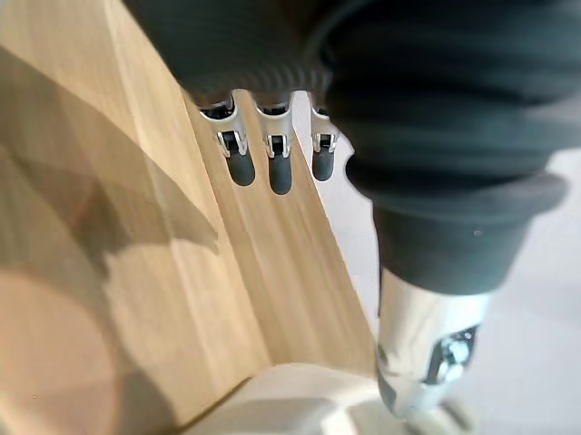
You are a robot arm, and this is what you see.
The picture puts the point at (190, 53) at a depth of 7 cm.
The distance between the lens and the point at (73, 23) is 12 cm.
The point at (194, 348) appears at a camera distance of 13 cm.
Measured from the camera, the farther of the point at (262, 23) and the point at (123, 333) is the point at (123, 333).
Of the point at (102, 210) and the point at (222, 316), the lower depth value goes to the point at (102, 210).
